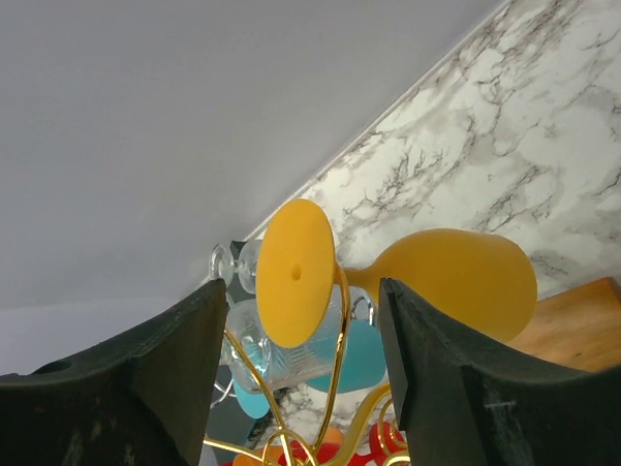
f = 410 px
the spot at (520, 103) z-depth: 44.2cm
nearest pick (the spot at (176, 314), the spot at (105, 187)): The spot at (176, 314)
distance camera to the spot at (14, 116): 45.7cm
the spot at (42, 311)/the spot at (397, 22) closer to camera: The spot at (397, 22)
